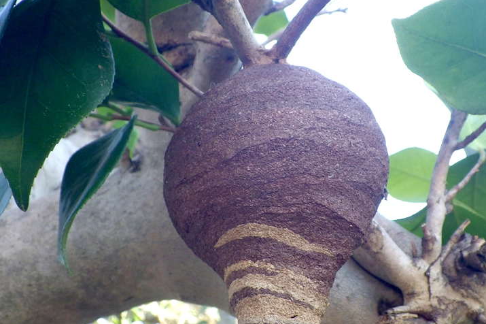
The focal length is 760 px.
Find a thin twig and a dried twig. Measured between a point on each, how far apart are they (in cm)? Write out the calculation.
Thin twig: pixel (440, 188), depth: about 32.2 cm
Dried twig: pixel (151, 56), depth: about 30.1 cm
Difference across the image: about 13.0 cm
Depth difference = 32.2 - 30.1 = 2.1 cm
Total distance = sqrt(difference across the image^2 + depth difference^2) = sqrt(13.0^2 + 2.1^2) = 13.2 cm
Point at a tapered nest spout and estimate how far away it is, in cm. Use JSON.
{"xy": [275, 315], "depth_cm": 23.9}
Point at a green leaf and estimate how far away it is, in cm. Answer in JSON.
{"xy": [87, 178], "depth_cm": 29.2}
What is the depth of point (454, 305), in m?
0.299
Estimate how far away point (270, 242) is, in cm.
24.7
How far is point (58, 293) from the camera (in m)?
0.336
